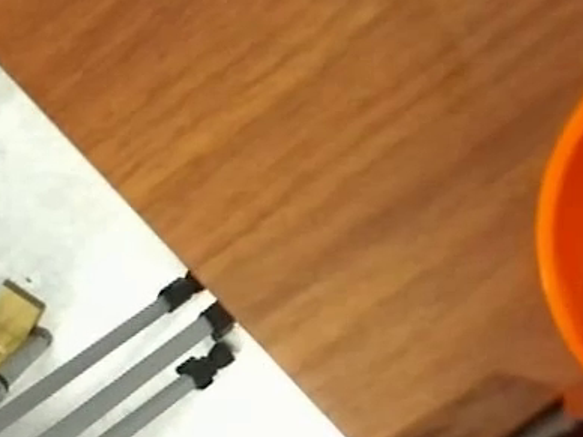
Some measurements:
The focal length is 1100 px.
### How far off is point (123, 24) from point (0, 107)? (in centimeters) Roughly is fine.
roughly 98 cm

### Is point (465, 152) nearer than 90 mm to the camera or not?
no

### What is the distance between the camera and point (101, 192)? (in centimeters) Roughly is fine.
roughly 119 cm

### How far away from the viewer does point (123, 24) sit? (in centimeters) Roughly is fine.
roughly 23 cm

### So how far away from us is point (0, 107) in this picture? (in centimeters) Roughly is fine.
roughly 118 cm

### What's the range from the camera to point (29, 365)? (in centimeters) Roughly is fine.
roughly 130 cm

